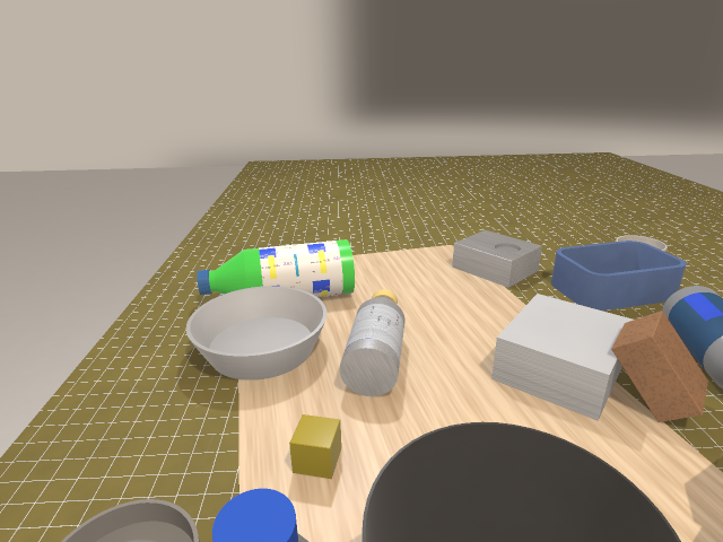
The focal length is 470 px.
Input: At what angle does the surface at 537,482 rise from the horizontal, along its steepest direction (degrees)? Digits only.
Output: 90
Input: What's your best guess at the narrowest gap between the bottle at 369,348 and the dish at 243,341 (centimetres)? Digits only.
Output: 3
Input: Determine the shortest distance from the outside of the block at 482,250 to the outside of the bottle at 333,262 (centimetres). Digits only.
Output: 16
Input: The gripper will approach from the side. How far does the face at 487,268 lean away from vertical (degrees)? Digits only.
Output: 0
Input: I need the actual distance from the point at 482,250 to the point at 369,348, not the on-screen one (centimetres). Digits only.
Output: 30
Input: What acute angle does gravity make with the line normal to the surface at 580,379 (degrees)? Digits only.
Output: 90
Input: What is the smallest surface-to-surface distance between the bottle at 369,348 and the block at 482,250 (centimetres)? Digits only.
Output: 17
